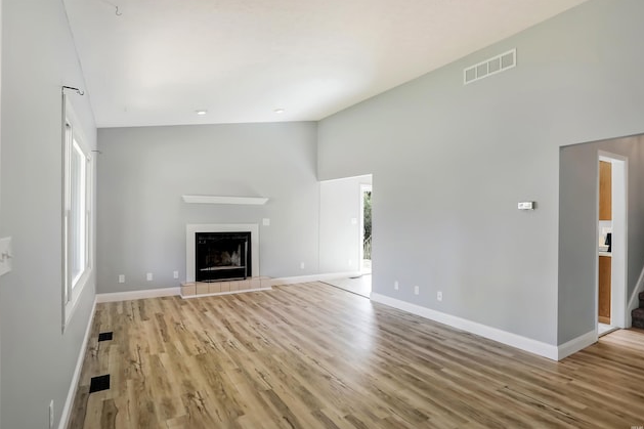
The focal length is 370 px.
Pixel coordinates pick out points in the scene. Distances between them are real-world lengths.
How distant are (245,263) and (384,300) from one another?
261 cm

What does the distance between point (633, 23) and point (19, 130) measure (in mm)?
4170

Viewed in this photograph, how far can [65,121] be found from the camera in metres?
2.51

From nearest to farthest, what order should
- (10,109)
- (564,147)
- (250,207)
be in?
(10,109) → (564,147) → (250,207)

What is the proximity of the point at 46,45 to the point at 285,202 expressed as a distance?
5.38 metres

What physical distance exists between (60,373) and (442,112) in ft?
15.0

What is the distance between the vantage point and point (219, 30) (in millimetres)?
2975

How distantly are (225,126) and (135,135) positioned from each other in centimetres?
149

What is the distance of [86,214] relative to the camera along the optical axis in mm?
4340

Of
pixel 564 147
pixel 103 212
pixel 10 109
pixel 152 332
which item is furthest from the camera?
pixel 103 212

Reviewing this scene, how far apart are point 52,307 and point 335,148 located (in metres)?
5.41

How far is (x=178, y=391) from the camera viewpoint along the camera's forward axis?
2.90 metres

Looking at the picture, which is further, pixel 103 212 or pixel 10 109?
pixel 103 212

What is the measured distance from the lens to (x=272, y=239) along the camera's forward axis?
712 cm

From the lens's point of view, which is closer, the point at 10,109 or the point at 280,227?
the point at 10,109

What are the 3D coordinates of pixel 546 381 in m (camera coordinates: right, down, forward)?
(1.86, 1.39, 3.09)

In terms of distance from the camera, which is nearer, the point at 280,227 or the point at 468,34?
the point at 468,34

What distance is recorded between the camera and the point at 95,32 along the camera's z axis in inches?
108

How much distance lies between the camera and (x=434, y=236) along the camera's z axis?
15.8ft

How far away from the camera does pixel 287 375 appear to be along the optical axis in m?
3.20

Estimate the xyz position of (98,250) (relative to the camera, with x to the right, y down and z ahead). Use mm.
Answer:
(-3429, 550, 5684)

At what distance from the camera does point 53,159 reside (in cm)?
217

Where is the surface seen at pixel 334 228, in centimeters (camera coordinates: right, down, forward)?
(26, 30, 781)
